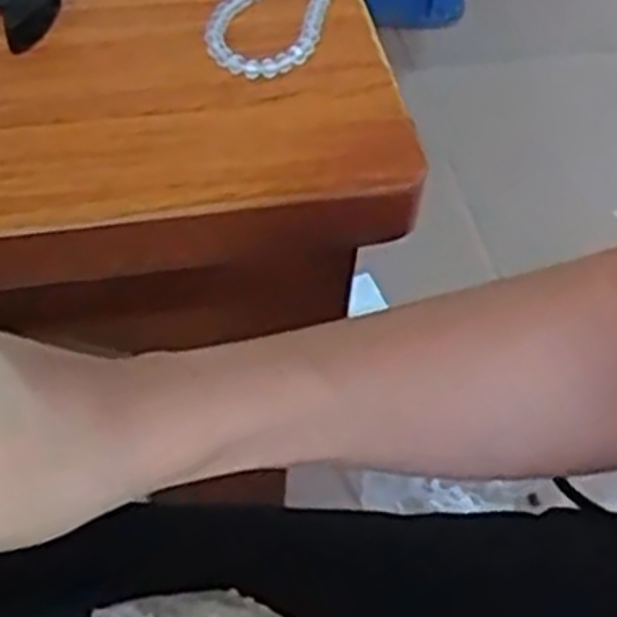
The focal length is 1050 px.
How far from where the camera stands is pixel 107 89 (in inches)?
16.85

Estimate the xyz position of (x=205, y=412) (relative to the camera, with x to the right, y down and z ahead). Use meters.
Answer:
(-0.028, 0.028, 0.293)

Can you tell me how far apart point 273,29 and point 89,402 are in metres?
0.234

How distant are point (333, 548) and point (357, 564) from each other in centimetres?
1.2

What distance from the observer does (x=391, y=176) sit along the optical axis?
0.405 metres

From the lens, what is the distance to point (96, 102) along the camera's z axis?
42.3 centimetres

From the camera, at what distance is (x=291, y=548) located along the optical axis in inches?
16.88

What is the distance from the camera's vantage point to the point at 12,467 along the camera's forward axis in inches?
10.31

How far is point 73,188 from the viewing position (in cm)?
39.1

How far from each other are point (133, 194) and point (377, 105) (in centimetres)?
10.9

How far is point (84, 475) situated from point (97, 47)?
9.11 inches

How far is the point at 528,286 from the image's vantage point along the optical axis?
1.189 feet

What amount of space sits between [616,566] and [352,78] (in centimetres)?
22.9

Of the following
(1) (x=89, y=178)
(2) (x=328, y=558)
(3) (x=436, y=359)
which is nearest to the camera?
(3) (x=436, y=359)

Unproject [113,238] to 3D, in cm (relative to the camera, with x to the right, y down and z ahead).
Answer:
(-7.2, -2.6, 39.1)

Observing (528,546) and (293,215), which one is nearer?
(293,215)

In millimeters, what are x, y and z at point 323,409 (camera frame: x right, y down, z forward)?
(4, 29, 313)

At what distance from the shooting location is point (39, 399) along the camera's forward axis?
0.271 metres

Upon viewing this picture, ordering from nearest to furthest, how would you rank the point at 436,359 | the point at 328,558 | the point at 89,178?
the point at 436,359, the point at 89,178, the point at 328,558

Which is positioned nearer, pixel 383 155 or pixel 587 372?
pixel 587 372

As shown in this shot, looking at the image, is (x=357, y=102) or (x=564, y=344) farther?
(x=357, y=102)

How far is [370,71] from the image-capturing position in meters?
0.443

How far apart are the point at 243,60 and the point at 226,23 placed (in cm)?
2.9
